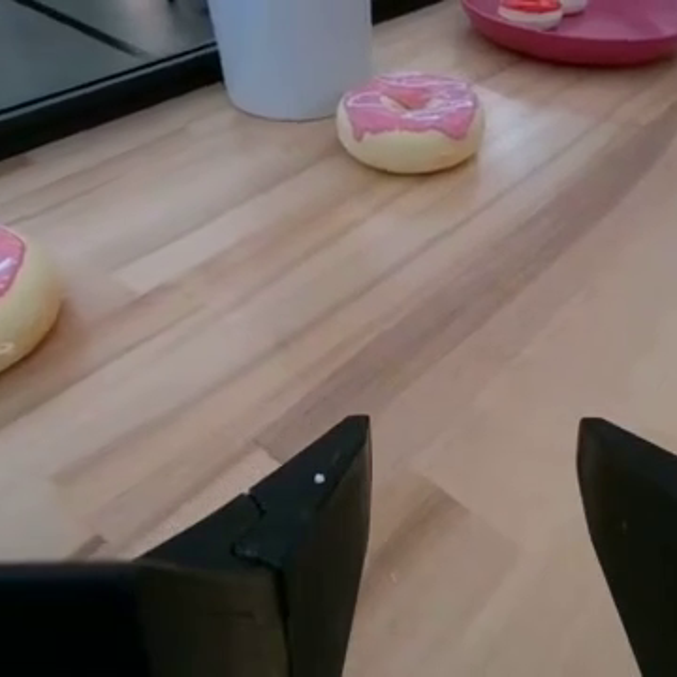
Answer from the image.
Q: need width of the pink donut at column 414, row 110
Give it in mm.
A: 77 millimetres.
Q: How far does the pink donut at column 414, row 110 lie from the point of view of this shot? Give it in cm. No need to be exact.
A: 34 centimetres.
